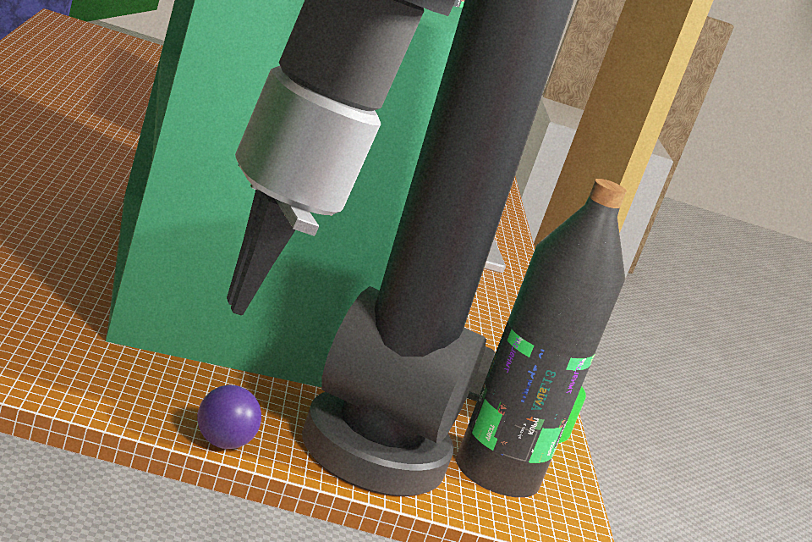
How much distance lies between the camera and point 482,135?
1077 millimetres

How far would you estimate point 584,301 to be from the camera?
1.21 meters

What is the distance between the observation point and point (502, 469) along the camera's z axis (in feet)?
4.17

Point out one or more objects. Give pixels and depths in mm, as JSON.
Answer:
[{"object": "bottle", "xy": [546, 349], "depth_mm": 1225}]

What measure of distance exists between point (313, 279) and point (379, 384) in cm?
17.1

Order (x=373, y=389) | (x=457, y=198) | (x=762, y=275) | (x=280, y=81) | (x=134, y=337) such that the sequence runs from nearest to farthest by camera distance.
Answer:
(x=280, y=81) < (x=457, y=198) < (x=373, y=389) < (x=134, y=337) < (x=762, y=275)

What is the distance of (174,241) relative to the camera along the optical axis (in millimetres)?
1278

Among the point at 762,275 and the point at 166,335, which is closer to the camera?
the point at 166,335

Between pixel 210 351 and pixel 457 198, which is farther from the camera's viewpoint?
pixel 210 351

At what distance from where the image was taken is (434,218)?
1.12m

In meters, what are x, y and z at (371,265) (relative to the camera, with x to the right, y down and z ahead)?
(-0.034, -0.005, 1.319)

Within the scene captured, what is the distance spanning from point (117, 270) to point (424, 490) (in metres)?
0.44

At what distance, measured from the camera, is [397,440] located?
122.1cm

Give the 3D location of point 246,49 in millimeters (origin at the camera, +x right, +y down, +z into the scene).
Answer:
(-145, -201, 1214)

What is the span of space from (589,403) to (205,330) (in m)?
2.48

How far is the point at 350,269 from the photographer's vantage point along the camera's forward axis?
1317 millimetres

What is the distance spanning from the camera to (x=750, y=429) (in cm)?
387.3

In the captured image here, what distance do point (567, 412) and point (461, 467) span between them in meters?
0.12
